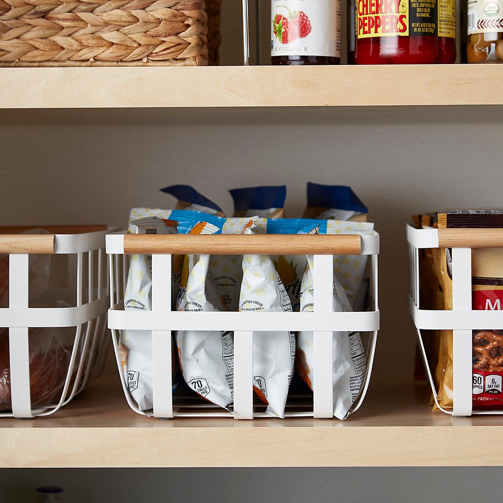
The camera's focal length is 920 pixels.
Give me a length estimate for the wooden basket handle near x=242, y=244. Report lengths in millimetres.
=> 225
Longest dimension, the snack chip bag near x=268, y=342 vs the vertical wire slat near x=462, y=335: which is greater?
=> snack chip bag
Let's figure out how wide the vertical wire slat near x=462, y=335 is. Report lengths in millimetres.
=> 18
